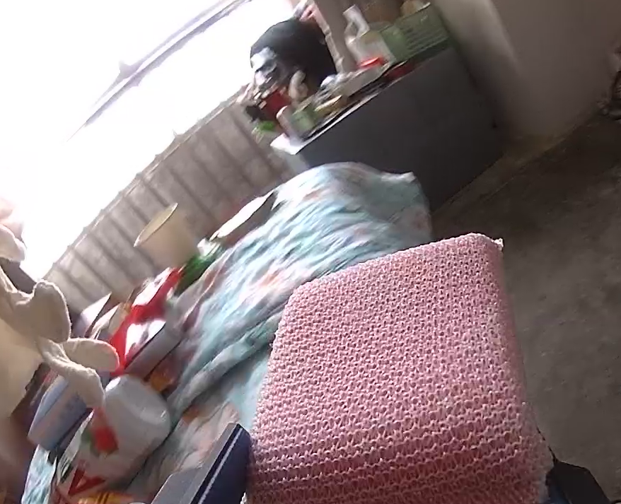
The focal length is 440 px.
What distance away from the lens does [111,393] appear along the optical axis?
11.89 inches

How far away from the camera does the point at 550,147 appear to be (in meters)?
1.162

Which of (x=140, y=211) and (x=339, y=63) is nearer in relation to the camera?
(x=339, y=63)

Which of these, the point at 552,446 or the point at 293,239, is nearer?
the point at 293,239

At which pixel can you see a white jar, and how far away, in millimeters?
(137, 411), 303 millimeters

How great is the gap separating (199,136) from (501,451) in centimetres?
245.6

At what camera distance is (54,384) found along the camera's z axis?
0.391 m

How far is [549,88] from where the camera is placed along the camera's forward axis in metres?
1.116

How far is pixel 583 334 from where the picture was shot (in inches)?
26.05

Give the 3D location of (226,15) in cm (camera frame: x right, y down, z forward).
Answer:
(-49.5, -130.5, 210.8)

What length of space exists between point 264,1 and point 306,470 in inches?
98.84

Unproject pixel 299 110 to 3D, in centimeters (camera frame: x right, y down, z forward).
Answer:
(-4.0, -40.3, 119.5)

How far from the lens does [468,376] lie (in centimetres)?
8.8

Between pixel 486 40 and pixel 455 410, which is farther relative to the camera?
pixel 486 40

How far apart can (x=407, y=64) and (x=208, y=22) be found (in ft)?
4.721

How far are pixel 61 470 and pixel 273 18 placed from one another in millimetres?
2384

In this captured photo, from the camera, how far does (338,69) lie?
1.388m

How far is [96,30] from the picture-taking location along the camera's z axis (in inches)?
81.91
